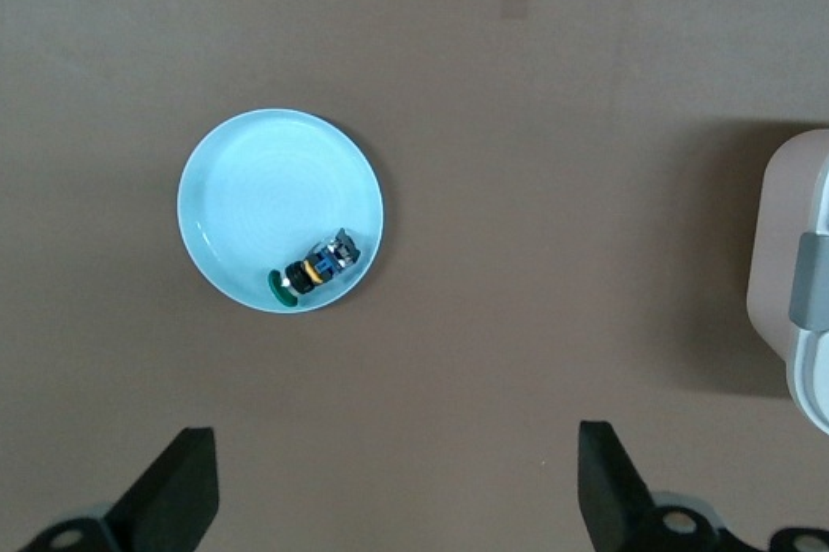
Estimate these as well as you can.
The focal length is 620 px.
TCP to the blue plate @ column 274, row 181 along tool axis (cm) ... 39.8
jaw alignment to the blue plate (cm; use signs: + is right and up) ... (-14.1, +4.9)
